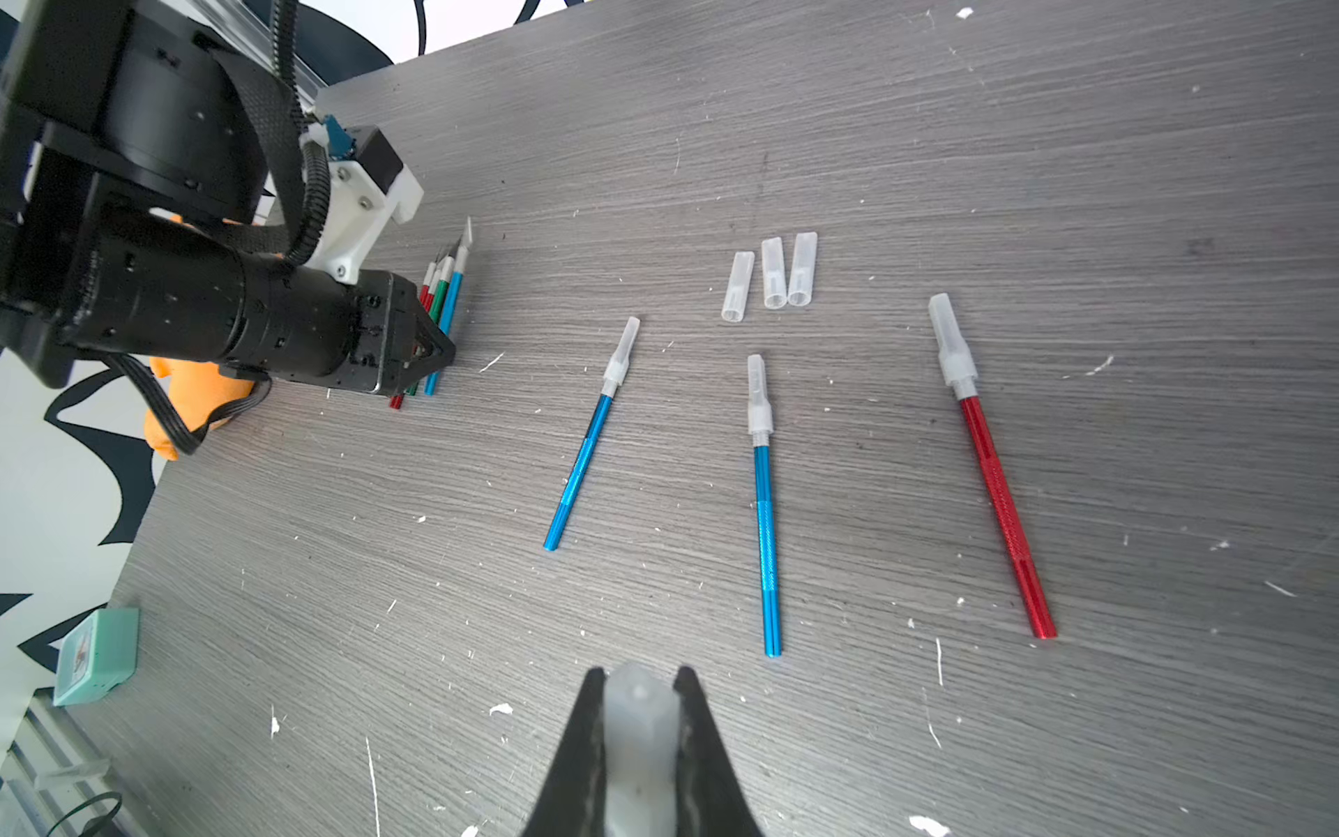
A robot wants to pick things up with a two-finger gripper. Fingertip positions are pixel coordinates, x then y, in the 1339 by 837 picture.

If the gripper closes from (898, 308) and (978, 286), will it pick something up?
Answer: No

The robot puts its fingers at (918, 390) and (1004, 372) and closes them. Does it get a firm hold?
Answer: Yes

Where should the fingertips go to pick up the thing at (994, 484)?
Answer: [[946, 459], [1027, 445]]

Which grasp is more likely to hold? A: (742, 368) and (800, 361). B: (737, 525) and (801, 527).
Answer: B

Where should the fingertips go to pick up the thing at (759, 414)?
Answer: [[737, 498], [794, 495]]

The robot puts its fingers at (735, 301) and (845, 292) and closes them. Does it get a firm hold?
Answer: No

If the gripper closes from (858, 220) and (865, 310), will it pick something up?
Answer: No

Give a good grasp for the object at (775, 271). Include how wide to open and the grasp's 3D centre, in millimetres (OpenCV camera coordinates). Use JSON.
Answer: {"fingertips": [[774, 225], [805, 326]], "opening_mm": 69, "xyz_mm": [84, -81, 274]}

